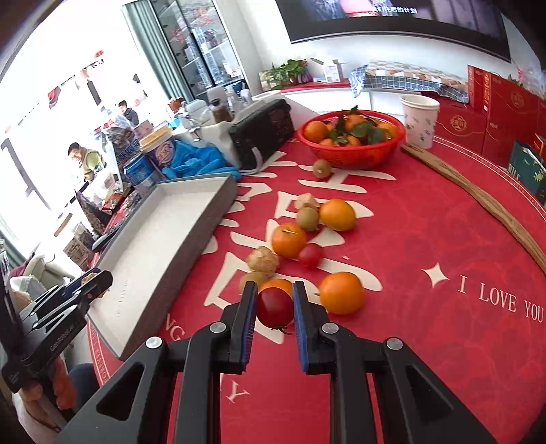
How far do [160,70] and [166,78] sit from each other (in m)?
0.138

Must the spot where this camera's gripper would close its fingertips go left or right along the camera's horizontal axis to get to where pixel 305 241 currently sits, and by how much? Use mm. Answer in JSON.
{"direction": "right", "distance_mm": 29}

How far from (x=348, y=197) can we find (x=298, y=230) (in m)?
0.092

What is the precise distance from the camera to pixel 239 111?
1.088 feet

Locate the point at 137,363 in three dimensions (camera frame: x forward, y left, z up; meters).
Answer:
(0.050, 0.047, -0.045)

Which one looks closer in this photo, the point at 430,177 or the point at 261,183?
the point at 430,177

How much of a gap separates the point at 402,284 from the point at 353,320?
5.5 centimetres

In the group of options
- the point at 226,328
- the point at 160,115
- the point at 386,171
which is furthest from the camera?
the point at 160,115

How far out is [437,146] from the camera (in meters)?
0.269

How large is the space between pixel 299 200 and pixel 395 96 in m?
1.460

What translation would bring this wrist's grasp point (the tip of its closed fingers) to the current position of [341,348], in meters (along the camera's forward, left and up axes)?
(-0.064, -0.023, -0.004)

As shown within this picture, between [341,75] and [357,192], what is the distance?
164.8cm

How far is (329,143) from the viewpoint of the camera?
27.2cm

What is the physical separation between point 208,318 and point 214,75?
241.0 cm

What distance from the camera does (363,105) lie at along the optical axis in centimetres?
125.7

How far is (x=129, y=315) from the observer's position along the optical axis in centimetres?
21.7

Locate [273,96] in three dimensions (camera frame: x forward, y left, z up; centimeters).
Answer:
(38.0, 0.3, 29.3)

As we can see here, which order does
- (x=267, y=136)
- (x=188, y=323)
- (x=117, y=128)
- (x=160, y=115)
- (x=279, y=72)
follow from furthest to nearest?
(x=160, y=115) > (x=279, y=72) > (x=117, y=128) > (x=267, y=136) > (x=188, y=323)

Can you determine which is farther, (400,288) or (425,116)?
(425,116)

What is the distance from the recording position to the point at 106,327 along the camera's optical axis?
213 millimetres

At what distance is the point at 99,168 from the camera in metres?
0.492

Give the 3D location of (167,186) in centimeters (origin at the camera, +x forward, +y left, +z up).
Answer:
(38.0, 21.9, 9.6)

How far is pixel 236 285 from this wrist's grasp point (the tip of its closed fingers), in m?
0.092

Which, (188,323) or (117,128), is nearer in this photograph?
(188,323)

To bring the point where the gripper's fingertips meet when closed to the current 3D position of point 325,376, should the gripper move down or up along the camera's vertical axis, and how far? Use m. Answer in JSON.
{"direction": "down", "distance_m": 0.071}

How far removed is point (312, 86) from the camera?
136.6 centimetres

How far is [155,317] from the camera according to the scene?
0.189 m
